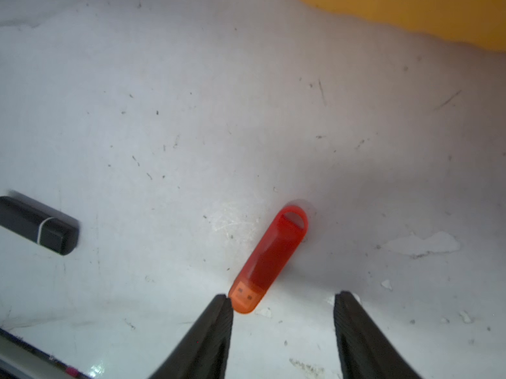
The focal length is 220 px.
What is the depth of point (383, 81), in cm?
9.9
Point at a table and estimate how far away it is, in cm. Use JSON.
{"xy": [175, 92], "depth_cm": 11.5}
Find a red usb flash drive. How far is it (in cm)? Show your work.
Location: (269, 256)
Endpoints: (254, 249), (282, 269)
Size in the image = √((282 − 254)² + (269 − 249)²) = 34 px
True size ≈ 1.7 cm
Depth = focal length × true size ÷ size in the image = 220 × 1.7 ÷ 34 = 11.0 cm
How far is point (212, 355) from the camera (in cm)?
8.0
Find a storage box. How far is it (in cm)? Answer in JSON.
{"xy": [478, 22], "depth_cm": 8.9}
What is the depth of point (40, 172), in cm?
13.7
